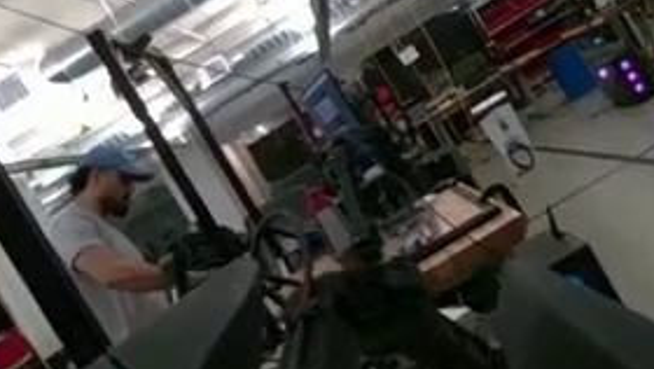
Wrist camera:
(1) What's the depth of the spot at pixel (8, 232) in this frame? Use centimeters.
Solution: About 79.5 centimeters.
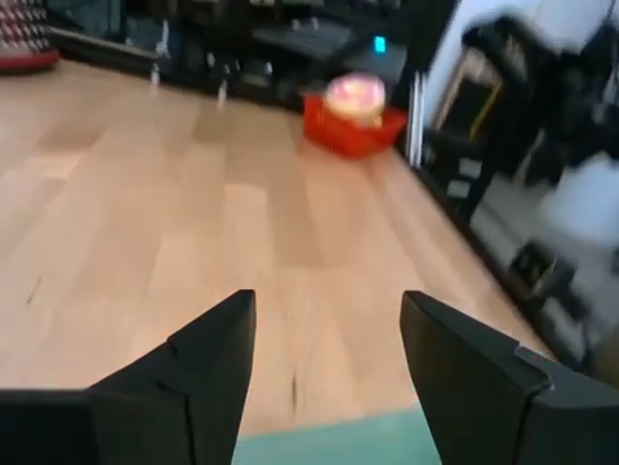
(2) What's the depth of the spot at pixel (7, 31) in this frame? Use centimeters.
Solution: About 49.1 centimeters.
